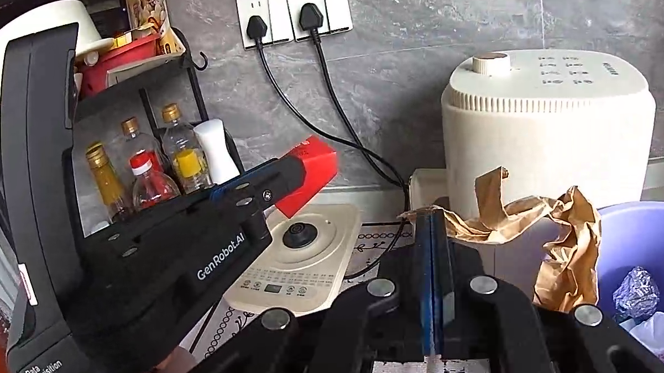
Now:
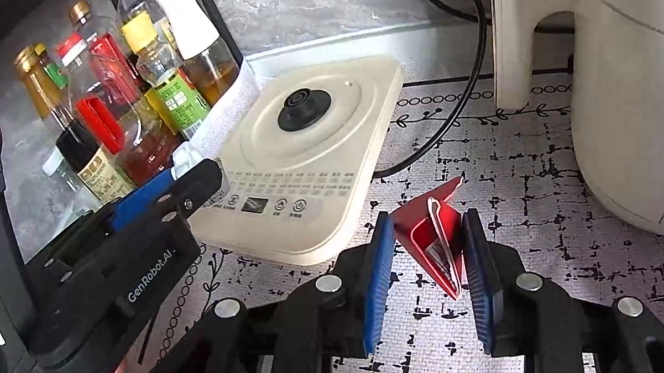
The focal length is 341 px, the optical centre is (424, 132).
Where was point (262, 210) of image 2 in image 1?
[278, 291]
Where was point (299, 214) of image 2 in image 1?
[303, 294]
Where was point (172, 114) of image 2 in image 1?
hidden
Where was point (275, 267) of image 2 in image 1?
hidden
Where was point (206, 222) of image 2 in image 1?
[238, 296]
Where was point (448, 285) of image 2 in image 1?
hidden
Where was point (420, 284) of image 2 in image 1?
hidden
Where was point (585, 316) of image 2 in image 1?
on the gripper
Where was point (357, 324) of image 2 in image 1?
on the gripper
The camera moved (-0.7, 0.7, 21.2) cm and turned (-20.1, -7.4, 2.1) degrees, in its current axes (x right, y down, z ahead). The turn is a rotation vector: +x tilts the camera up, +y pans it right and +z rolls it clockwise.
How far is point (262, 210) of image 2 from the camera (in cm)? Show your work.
Match in image 1: (278, 291)
Lens distortion: too large to triangulate
Estimated depth ≈ 23.1 cm
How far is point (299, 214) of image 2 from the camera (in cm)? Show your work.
Match in image 1: (303, 294)
Lens distortion: too large to triangulate
Estimated depth ≈ 22.0 cm
